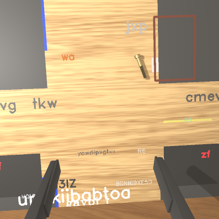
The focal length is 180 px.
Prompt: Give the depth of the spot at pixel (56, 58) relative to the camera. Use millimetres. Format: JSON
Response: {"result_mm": 226}

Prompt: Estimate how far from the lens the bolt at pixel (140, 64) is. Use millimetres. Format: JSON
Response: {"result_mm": 226}

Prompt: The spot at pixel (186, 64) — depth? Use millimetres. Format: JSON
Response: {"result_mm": 235}

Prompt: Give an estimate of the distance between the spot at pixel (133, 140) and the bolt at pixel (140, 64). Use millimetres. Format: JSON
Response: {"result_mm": 101}

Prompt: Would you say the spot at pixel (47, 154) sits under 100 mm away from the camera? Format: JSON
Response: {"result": false}

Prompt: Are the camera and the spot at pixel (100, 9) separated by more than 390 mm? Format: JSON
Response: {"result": false}

